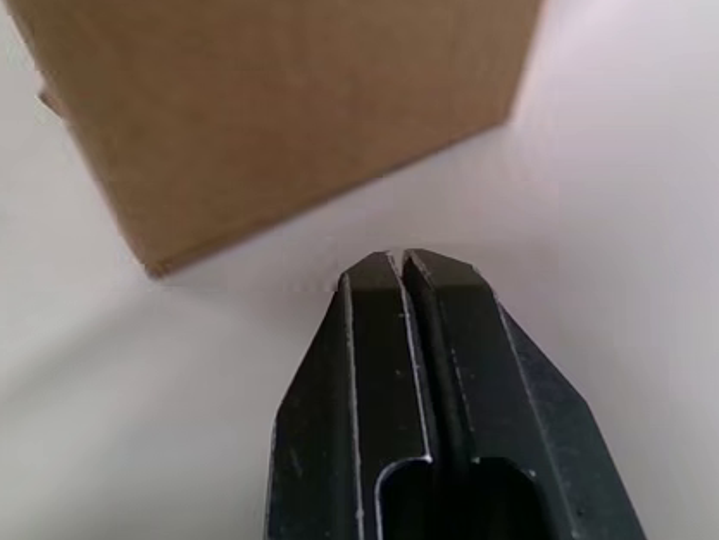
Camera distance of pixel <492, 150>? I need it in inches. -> It's 4.5 inches away.
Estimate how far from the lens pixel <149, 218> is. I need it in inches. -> 3.6 inches, roughly.
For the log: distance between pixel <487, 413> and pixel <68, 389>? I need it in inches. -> Looks like 2.5 inches.
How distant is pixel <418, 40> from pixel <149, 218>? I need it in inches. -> Estimated: 1.7 inches.
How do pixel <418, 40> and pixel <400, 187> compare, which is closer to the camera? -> It looks like pixel <418, 40> is nearer.
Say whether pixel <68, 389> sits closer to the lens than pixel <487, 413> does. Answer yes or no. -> No.
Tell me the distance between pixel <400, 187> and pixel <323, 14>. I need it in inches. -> I'd say 1.6 inches.
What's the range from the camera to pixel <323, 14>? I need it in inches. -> About 3.0 inches.
